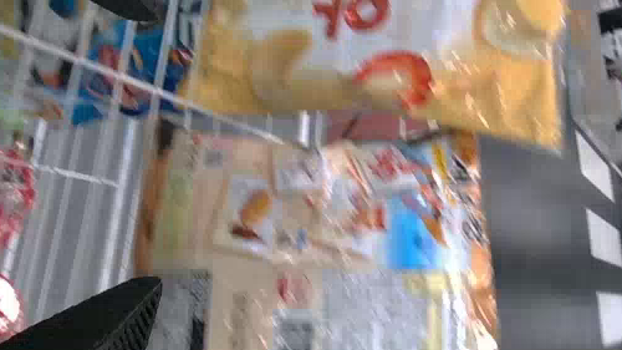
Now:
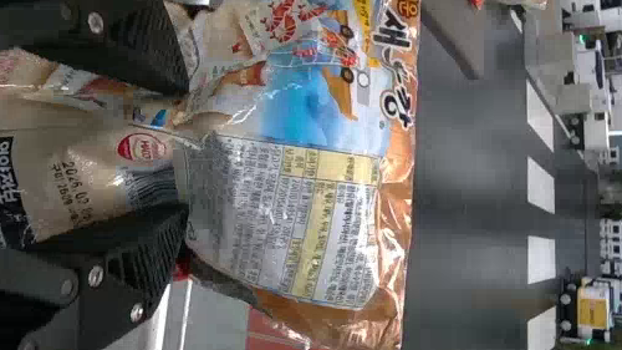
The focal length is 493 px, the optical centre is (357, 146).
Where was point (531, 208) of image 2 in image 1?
[598, 264]
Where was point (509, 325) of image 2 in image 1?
out of view
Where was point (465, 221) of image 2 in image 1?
[528, 281]
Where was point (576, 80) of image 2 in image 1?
out of view
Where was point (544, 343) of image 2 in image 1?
out of view
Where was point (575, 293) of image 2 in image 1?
out of view
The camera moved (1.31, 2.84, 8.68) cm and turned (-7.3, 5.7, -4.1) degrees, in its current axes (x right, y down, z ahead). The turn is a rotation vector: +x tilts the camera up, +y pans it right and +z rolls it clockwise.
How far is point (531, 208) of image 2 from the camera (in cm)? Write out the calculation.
Match in image 1: (598, 264)
Lens distortion: small
Without the rotation = (598, 264) rotated by (7.3, -5.7, 4.1) degrees = (529, 210)
Parallax in x = 529 − 531 = -2 px, too small to triangulate
Estimated depth ≈ 512.5 cm
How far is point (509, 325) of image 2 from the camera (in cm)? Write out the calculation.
Match in image 1: out of view, so can't triangulate
Estimated depth ≈ 431.7 cm
